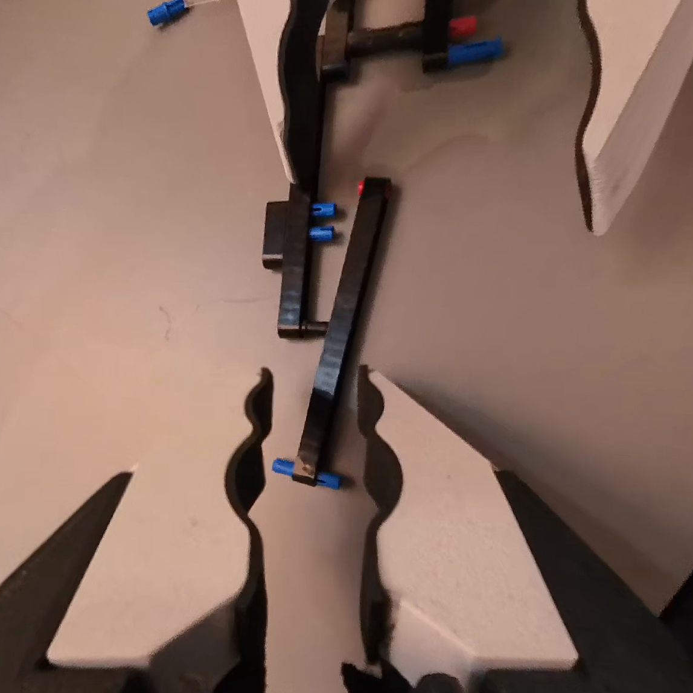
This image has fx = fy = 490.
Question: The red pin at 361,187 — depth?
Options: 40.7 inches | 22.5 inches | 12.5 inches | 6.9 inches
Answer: 6.9 inches

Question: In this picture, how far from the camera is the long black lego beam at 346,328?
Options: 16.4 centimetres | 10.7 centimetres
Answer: 16.4 centimetres

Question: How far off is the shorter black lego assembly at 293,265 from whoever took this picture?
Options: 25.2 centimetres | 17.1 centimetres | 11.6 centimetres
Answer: 17.1 centimetres

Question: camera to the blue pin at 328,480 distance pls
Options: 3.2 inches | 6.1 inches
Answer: 6.1 inches

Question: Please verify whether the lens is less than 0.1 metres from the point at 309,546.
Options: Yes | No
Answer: No

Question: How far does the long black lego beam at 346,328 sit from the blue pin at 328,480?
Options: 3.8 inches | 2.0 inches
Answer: 2.0 inches

